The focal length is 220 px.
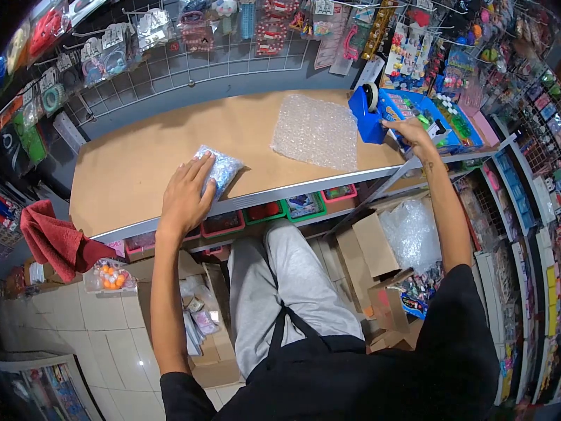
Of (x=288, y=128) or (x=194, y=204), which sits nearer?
(x=194, y=204)

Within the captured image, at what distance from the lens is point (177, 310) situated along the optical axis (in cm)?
30.7

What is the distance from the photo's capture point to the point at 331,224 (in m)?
0.994

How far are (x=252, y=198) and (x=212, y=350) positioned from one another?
2.929 feet

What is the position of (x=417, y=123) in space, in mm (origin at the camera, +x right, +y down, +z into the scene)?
(290, -190, 369)

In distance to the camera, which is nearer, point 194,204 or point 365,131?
point 194,204

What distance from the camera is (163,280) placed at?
0.968 ft

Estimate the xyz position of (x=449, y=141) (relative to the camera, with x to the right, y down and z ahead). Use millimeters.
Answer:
(553, -231, 523)

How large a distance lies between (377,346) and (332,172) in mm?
944

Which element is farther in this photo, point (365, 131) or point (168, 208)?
point (365, 131)

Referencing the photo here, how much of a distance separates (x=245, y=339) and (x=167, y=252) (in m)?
0.303

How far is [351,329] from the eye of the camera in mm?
478

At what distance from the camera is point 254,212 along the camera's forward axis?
67.9cm

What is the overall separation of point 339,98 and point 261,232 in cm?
47.1

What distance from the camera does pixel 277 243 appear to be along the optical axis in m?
0.596

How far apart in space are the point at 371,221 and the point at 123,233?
69.2 cm

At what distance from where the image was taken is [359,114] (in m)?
0.514

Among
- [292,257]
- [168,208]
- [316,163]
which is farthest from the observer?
[292,257]

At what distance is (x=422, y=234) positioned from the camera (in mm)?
570

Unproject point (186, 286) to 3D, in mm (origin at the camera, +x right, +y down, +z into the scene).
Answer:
(-473, 375, 956)

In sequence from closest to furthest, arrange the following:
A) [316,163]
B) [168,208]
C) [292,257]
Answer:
[168,208] < [316,163] < [292,257]

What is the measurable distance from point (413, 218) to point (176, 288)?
0.650 metres

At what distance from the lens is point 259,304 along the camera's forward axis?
513mm
